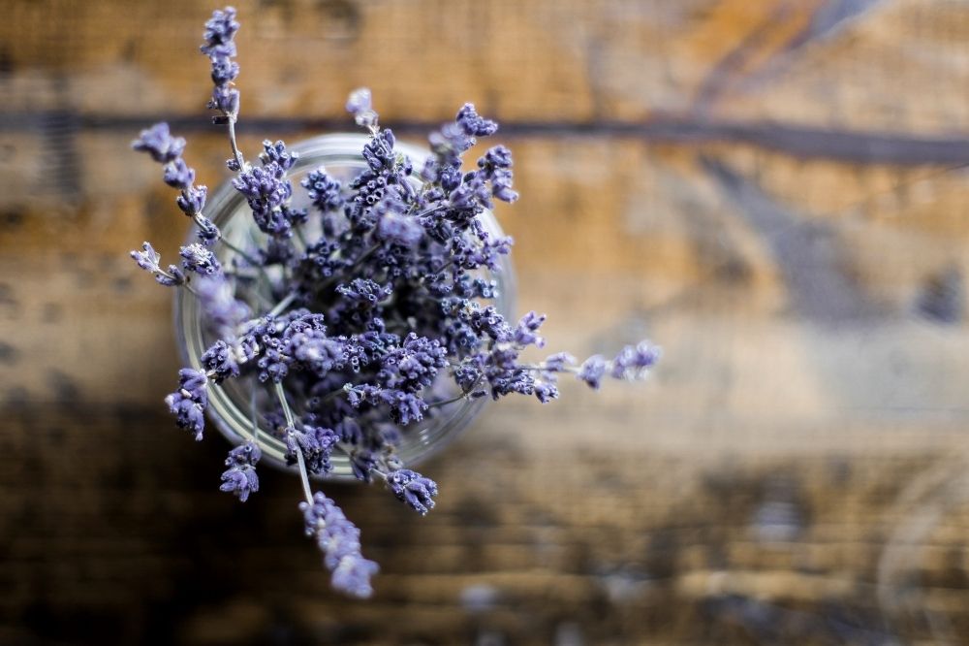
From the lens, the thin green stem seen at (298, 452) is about 30 centimetres away.
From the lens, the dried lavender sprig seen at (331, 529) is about 29 centimetres away.
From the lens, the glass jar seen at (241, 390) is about 35 centimetres away.
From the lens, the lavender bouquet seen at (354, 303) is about 31 centimetres away.
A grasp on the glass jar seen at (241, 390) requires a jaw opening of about 9 centimetres.
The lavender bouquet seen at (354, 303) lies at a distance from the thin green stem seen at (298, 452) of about 4 centimetres.
